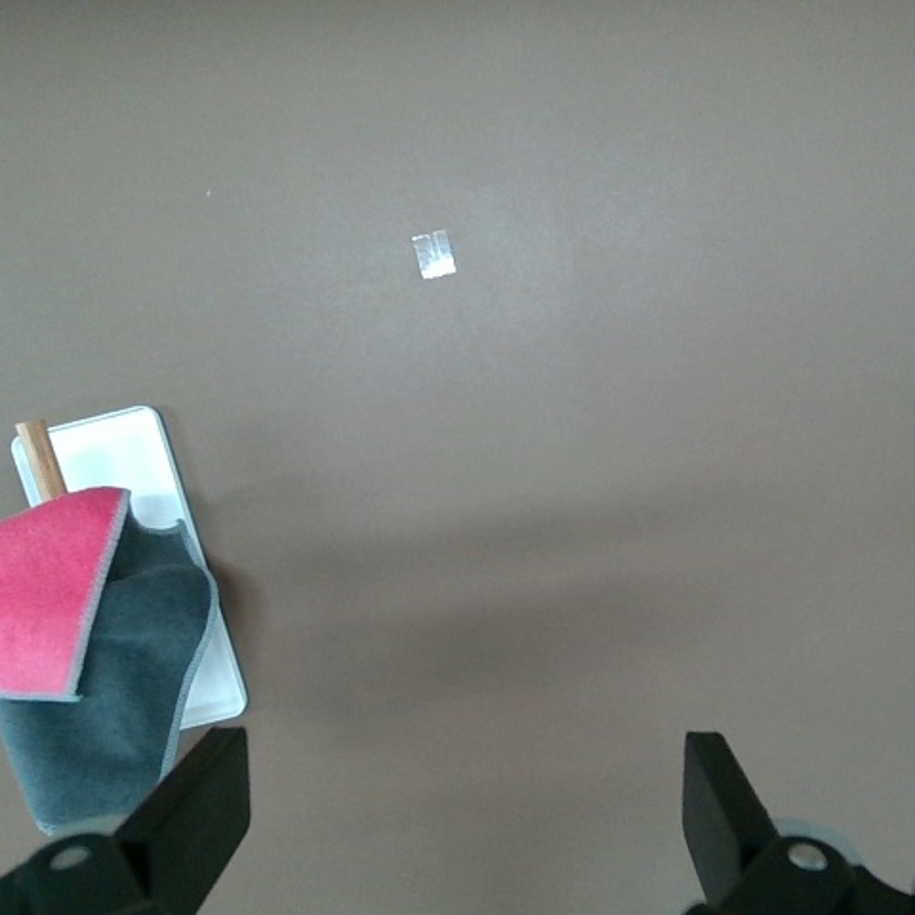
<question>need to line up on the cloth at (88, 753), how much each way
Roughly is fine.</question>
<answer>25 centimetres to the left and 13 centimetres down, roughly.</answer>
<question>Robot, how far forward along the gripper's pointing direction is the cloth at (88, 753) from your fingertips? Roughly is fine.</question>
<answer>Roughly 26 centimetres.</answer>
